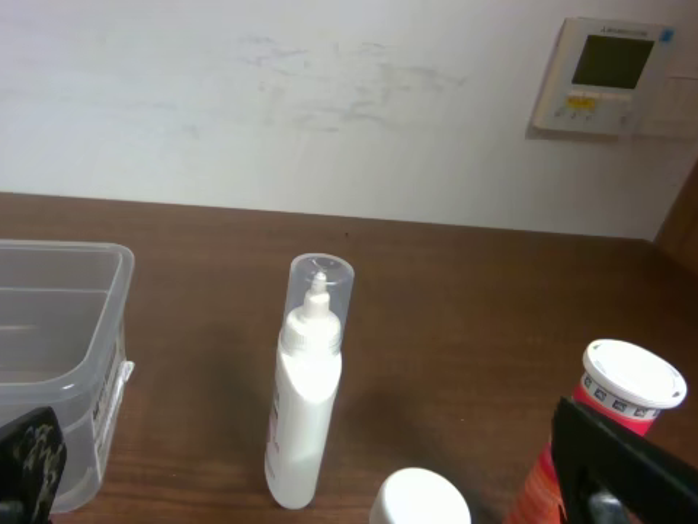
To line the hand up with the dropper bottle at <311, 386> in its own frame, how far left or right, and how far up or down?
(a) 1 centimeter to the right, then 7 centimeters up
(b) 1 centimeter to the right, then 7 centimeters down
b
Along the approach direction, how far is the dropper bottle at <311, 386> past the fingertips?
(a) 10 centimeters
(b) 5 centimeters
a
